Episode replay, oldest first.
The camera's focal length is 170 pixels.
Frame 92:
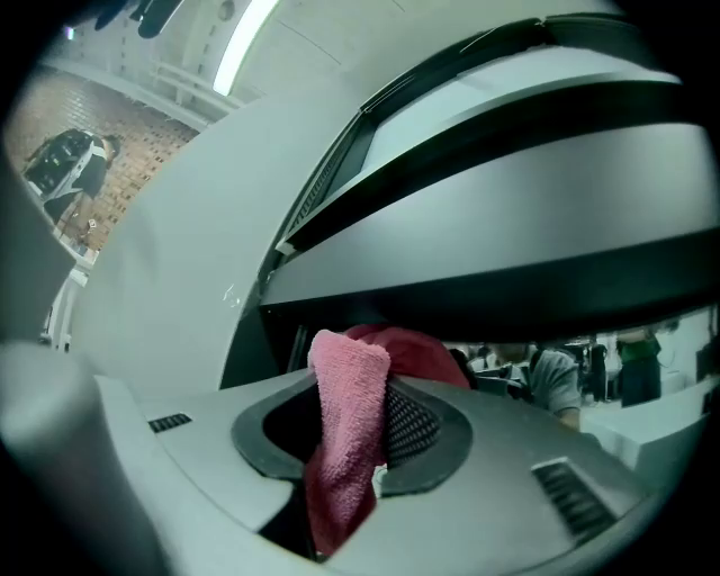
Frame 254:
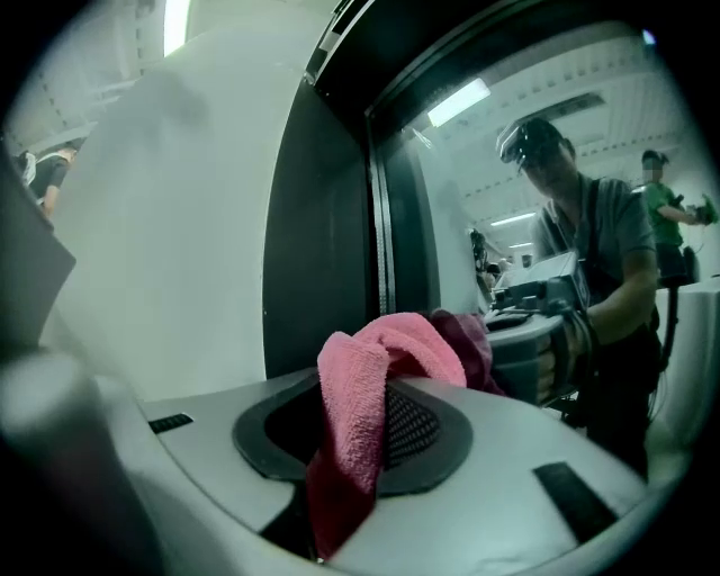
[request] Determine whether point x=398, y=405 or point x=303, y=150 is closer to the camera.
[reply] point x=398, y=405
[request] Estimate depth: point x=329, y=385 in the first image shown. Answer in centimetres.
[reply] 7.8
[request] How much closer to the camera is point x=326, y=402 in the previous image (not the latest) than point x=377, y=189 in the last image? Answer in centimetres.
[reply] 9.9
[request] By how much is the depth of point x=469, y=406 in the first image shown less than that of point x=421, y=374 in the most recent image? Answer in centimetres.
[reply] 4.7
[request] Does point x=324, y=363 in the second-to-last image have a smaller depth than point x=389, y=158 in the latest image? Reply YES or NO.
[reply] YES.
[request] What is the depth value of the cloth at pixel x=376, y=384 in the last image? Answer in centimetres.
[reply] 8.1
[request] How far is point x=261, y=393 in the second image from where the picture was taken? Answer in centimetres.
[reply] 6.4
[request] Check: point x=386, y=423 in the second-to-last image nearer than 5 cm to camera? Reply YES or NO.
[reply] NO.
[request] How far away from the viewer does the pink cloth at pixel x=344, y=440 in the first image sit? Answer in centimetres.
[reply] 6.9
